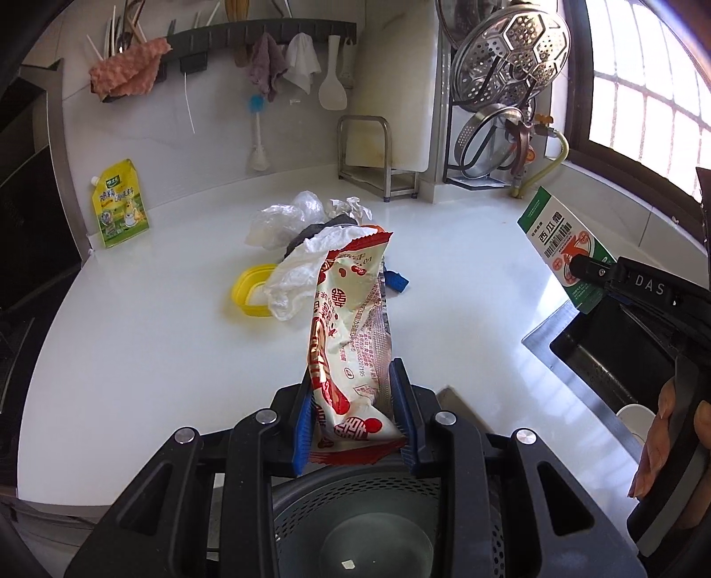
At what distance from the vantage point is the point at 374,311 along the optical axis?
0.445ft

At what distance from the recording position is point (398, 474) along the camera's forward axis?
0.21 meters

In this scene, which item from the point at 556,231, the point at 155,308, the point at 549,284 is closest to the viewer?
the point at 556,231

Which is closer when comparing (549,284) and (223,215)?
(549,284)

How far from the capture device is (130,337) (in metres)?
0.23

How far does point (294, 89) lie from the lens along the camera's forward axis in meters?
0.47

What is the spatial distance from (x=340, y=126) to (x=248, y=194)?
27.2 centimetres

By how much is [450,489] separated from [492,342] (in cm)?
20.7

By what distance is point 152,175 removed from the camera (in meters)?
0.43

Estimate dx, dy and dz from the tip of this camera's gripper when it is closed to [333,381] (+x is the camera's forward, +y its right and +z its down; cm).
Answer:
(-2.8, -0.8, -0.2)

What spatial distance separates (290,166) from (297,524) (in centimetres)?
68.5

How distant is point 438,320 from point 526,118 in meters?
0.60

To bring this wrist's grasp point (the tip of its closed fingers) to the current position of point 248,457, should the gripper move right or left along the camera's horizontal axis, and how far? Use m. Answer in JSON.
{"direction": "left", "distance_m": 0.028}

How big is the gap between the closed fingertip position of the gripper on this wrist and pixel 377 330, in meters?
0.02

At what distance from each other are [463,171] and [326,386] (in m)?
0.52

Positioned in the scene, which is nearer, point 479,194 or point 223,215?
point 223,215

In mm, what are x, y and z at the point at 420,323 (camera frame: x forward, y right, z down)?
(249, 60, 24)

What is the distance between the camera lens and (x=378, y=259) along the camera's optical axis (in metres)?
0.14

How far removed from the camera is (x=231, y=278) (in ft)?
1.01

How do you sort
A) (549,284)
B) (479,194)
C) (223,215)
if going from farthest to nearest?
(479,194) → (223,215) → (549,284)

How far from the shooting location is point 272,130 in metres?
0.52

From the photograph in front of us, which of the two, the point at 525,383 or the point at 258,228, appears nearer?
the point at 525,383

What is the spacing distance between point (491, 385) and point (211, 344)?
24.8 cm

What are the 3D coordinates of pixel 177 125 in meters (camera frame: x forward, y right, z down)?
(0.402, -0.382, -0.369)

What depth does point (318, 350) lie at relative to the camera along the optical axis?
10.3 centimetres

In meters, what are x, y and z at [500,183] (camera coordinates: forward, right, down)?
(0.502, 0.317, -0.250)

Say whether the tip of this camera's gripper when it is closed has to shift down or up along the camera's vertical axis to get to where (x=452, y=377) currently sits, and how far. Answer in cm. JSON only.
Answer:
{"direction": "down", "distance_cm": 2.9}
